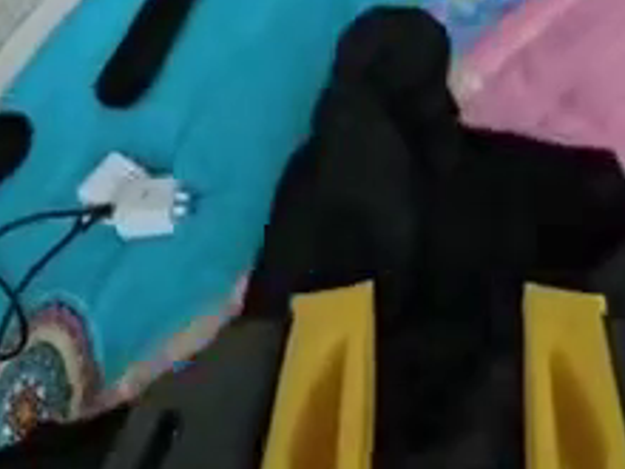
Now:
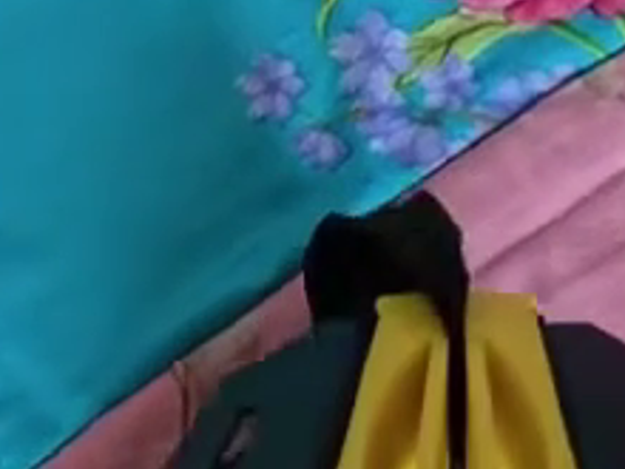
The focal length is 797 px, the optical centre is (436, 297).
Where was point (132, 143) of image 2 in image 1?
[305, 85]
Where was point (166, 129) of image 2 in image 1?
[324, 72]
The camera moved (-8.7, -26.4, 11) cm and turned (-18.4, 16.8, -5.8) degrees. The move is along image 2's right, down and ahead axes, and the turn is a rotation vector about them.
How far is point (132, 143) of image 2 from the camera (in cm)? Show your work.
Same point in image 1: (305, 85)
Lens distortion: too large to triangulate
Depth ≈ 32.2 cm
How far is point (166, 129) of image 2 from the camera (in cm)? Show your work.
Same point in image 1: (324, 72)
Lens distortion: too large to triangulate
Depth ≈ 31.9 cm
